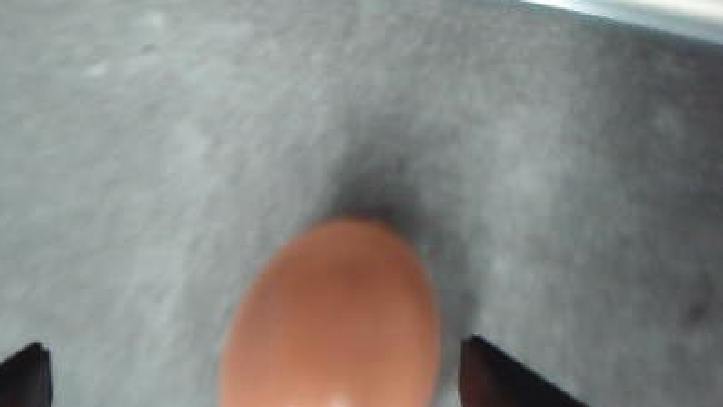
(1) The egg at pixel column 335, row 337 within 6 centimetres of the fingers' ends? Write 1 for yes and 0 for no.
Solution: 1
